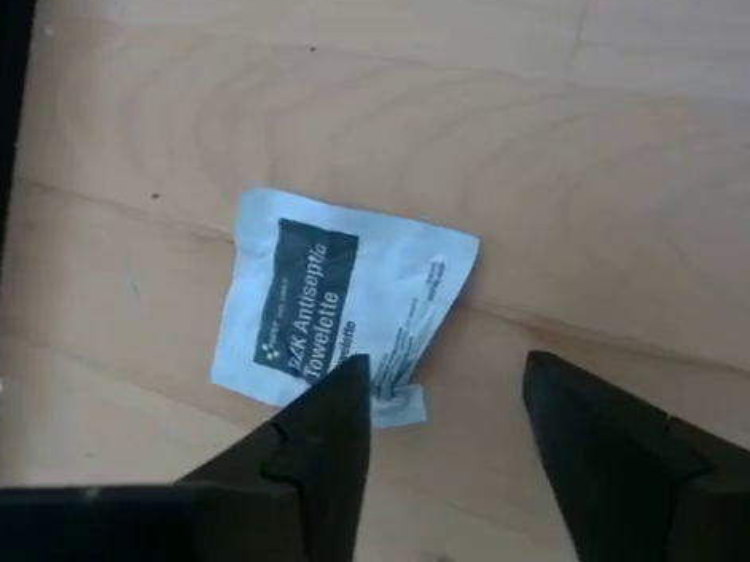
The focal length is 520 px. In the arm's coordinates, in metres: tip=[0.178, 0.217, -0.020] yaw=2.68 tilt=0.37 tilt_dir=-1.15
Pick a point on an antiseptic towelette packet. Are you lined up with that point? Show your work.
Antiseptic towelette packet: at (336, 301)
Spot straight below the gripper: (446, 370)
Error right in the picture ≈ -0.022 m
Error up in the picture ≈ 0.015 m
Picture right, in the arm's axes = (cos(yaw), sin(yaw)) = (cos(2.68), sin(2.68)) = (-0.895, 0.445)
Picture up, in the arm's axes = (-sin(yaw), cos(yaw)) = (-0.445, -0.895)
Move = error right × picture right + error up × picture up = -0.022 × (-0.895, 0.445) + 0.015 × (-0.445, -0.895) = (0.013, -0.023) m
New position = tip + move = (0.178, 0.217) + (0.013, -0.023) = (0.191, 0.194) m
Distance to move = √(0.013² + (-0.023)²) = 0.026 m
Lined up (within 0.02 m)? 0.026 ≥ 0.02, so no
